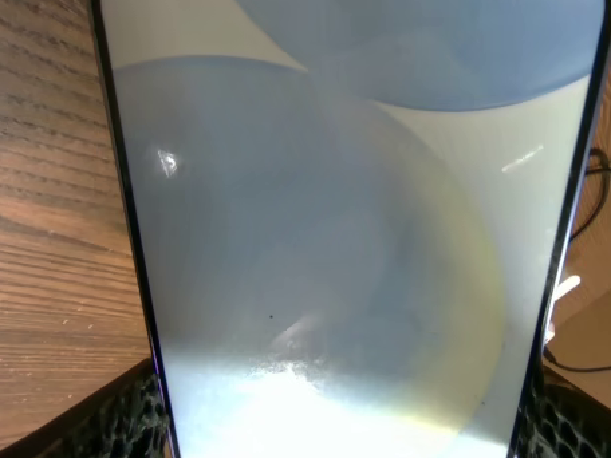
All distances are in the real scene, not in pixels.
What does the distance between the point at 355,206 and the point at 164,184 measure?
30mm

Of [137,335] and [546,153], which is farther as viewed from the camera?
[137,335]

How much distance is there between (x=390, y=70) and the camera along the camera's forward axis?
0.060 metres

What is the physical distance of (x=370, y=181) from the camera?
6.7 cm

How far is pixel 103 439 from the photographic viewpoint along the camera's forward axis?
0.072 metres

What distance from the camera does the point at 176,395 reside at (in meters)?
0.085

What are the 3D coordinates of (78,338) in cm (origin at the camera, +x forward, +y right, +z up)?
(22.7, -11.1, -5.4)

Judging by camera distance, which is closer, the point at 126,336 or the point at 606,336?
the point at 126,336

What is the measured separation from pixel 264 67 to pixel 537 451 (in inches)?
3.38

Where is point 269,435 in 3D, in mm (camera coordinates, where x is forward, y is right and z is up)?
(87, -7, -41)

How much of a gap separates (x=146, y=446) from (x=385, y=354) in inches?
1.93

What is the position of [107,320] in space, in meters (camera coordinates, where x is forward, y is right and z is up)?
(0.225, -0.096, -0.045)

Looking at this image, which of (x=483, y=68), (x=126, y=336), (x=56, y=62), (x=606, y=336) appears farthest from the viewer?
(x=606, y=336)

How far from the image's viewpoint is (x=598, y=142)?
29.6 centimetres

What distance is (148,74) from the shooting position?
65mm

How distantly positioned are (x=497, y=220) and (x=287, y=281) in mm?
36

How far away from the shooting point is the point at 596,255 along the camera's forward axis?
52.6 cm

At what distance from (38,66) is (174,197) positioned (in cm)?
8.7

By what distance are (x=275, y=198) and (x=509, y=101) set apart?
3.8 cm

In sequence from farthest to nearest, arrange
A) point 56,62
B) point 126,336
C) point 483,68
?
point 126,336 > point 56,62 > point 483,68

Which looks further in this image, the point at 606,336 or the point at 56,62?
the point at 606,336

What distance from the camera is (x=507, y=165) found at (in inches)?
2.53

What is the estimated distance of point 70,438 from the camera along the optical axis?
0.215 ft
